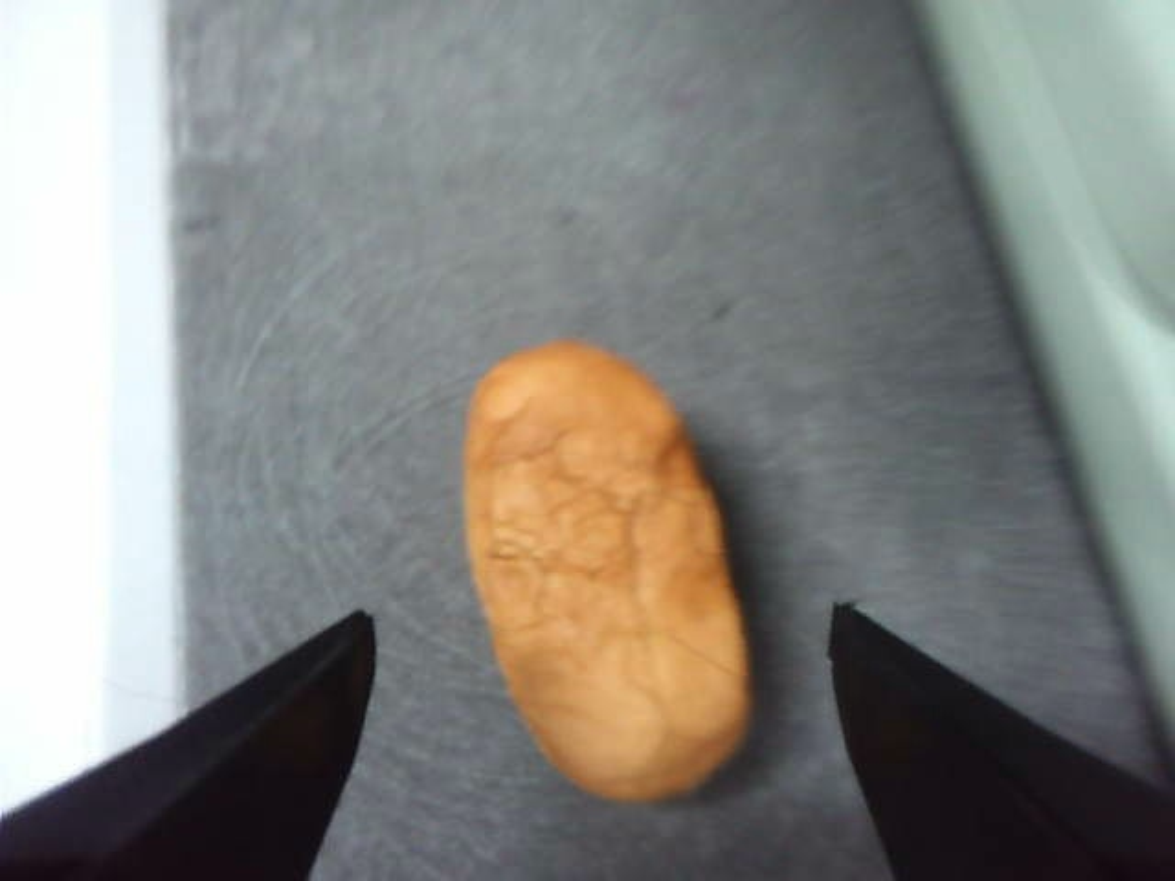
* **the potato at [606, 571] width, estimated:** 5 centimetres
* **range to the potato at [606, 571]:** 15 centimetres
* **the potato at [606, 571] estimated length:** 9 centimetres
